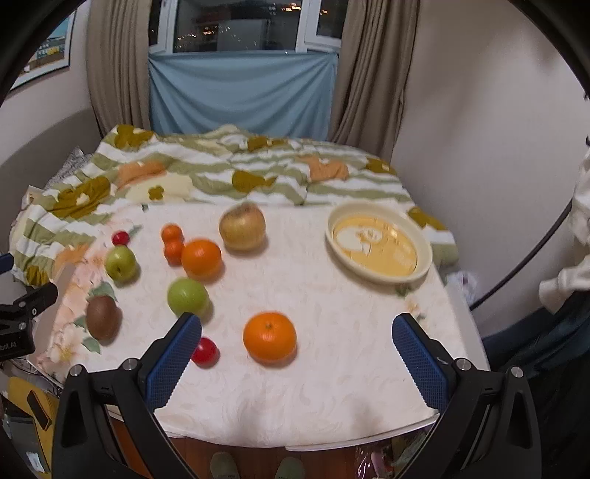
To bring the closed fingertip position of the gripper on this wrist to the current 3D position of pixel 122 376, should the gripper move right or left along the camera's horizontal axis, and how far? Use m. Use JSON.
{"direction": "left", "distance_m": 0.062}

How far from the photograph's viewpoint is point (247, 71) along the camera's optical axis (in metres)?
1.109

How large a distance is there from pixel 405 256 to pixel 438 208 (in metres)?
0.758

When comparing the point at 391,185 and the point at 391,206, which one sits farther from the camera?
the point at 391,185

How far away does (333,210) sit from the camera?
1.300 ft

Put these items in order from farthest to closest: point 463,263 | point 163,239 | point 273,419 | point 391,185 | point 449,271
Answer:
point 391,185 → point 449,271 → point 463,263 → point 163,239 → point 273,419

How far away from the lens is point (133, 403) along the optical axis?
0.043 meters

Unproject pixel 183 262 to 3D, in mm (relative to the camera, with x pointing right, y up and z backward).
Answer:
(-152, -14, -280)

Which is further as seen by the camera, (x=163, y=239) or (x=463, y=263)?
(x=463, y=263)

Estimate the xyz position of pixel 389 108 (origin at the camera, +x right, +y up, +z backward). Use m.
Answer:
(0.609, 0.935, -1.165)

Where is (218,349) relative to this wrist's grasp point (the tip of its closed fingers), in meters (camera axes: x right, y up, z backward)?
(-0.091, -0.078, -0.107)

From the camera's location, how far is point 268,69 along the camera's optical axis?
1.116 meters

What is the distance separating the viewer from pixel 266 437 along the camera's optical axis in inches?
6.77

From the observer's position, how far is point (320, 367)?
0.237m

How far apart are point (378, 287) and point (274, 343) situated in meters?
0.190

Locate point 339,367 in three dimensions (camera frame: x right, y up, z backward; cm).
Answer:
(5.1, -13.5, -23.8)

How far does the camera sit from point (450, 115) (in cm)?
72.9

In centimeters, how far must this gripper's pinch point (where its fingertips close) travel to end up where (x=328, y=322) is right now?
16.5

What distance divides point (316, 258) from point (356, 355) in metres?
0.164

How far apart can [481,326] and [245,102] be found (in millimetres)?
1798

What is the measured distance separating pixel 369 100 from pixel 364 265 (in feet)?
4.456

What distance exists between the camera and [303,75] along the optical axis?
1.166m

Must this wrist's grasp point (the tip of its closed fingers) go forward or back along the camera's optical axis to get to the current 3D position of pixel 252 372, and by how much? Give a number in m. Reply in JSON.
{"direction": "forward", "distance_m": 0.094}

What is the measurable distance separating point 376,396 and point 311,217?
32.8cm

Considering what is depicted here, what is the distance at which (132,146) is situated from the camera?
0.812m

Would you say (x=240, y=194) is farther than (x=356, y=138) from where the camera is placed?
No

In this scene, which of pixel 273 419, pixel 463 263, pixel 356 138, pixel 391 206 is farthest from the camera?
pixel 356 138
